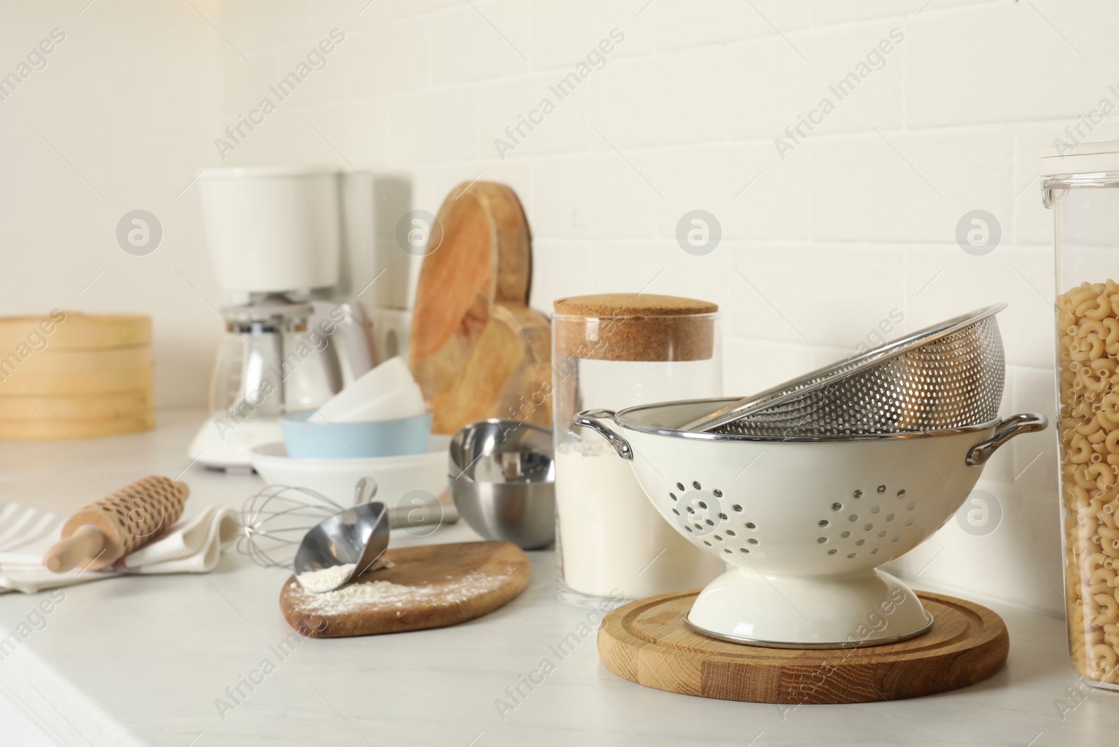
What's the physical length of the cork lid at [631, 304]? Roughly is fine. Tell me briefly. 0.1 m end to end.
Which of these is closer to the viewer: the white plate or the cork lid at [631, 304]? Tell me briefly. The cork lid is closer to the camera.
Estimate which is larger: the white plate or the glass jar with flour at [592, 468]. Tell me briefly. Larger one: the glass jar with flour.
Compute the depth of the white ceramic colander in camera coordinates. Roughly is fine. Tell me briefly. It's about 1.1 m away.
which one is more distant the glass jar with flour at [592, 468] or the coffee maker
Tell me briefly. I'd go with the coffee maker.
